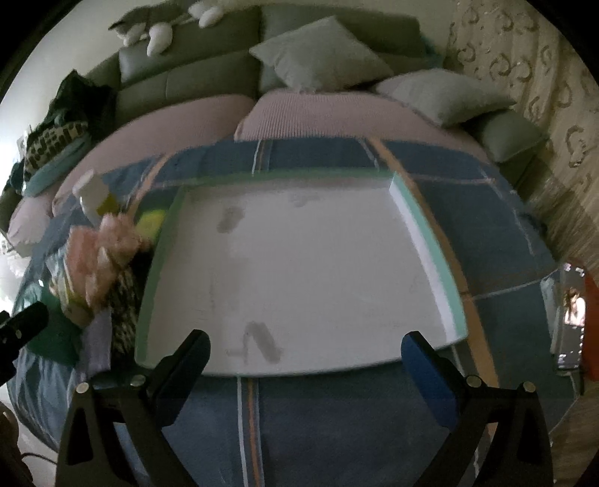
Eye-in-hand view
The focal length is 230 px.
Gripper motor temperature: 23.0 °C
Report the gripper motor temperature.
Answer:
The gripper motor temperature is 23.0 °C.
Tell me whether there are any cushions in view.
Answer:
Yes, there are cushions on the sofa.
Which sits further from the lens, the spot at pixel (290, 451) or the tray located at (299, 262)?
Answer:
the tray located at (299, 262)
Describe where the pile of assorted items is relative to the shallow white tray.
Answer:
The pile of assorted items is next to the tray, on its left side.
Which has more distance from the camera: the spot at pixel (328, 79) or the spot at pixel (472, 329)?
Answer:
the spot at pixel (328, 79)
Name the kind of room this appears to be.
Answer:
A living room
